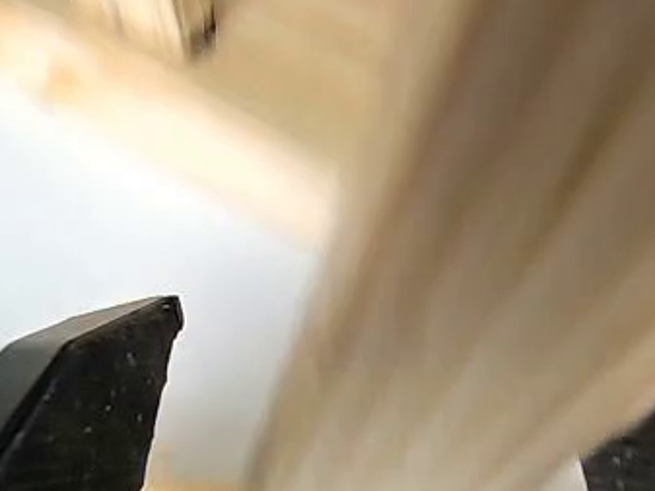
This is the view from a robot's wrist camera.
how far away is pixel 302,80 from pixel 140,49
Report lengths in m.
~0.048 meters

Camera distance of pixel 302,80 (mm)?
Looks like 185 millimeters.

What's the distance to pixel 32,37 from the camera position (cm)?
Estimated at 17.6 centimeters.

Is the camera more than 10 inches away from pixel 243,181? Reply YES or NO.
NO

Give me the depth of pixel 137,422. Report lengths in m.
Approximately 0.082 meters.

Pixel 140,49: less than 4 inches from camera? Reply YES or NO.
NO

